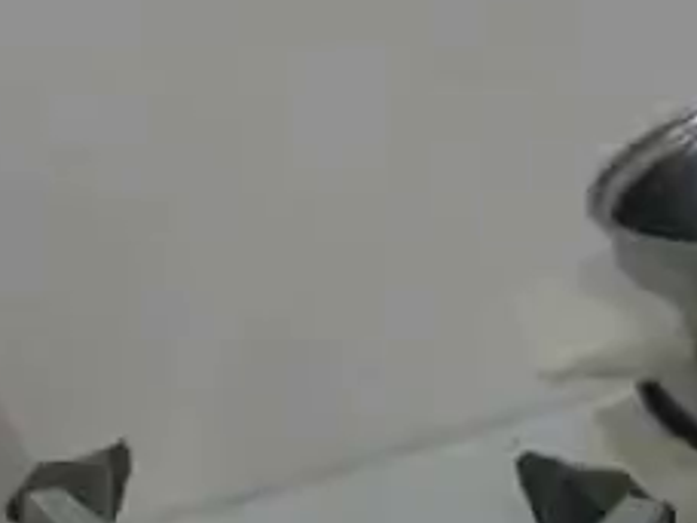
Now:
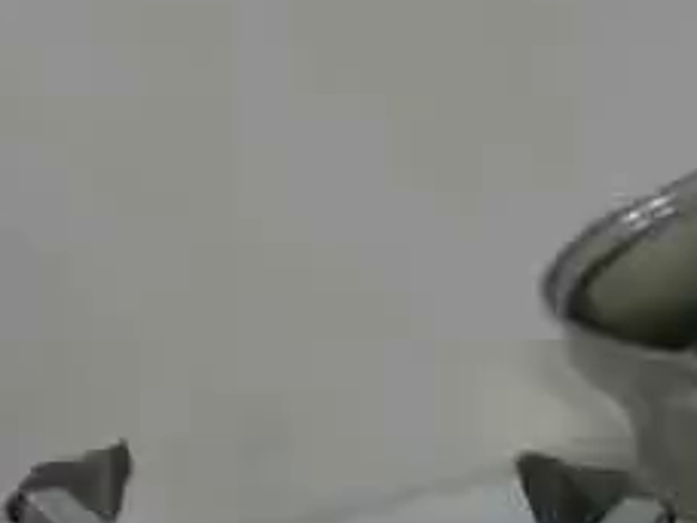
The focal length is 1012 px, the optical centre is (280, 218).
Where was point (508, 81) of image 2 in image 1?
[541, 12]
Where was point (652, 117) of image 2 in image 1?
[689, 43]
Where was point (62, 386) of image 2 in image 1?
[104, 340]
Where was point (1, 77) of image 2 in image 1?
[30, 33]
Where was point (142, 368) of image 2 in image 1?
[182, 318]
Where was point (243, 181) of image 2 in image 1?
[275, 127]
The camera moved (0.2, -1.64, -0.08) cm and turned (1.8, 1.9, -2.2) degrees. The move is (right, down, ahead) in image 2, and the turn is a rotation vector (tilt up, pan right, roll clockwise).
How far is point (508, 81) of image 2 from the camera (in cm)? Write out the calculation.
Match in image 1: (541, 12)
Lens distortion: small
Corrected for the turn = (541, 12) rotated by (-1.8, -1.9, 2.2) degrees = (511, 56)
Shift in y = 56 - 81 = -25 px
Pixels from centre = 56 - 218 = -162 px
Depth = (focal length · move down - pixels from centre · move ahead) / shift = (1012 · (-1.64) - (-162) · (-0.08)) / (-25) = (-1659.68 - 12.96) / (-25) = -1672.64 / (-25) = 66.9 cm
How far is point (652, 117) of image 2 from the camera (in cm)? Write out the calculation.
Match in image 1: (689, 43)
Lens distortion: small
Corrected for the turn = (689, 43) rotated by (-1.8, -1.9, 2.2) degrees = (654, 92)
Shift in y = 92 - 117 = -25 px
Pixels from centre = 92 - 218 = -126 px
Depth = (focal length · move down - pixels from centre · move ahead) / shift = (1012 · (-1.64) - (-126) · (-0.08)) / (-25) = (-1659.68 - 10.08) / (-25) = -1669.76 / (-25) = 66.8 cm
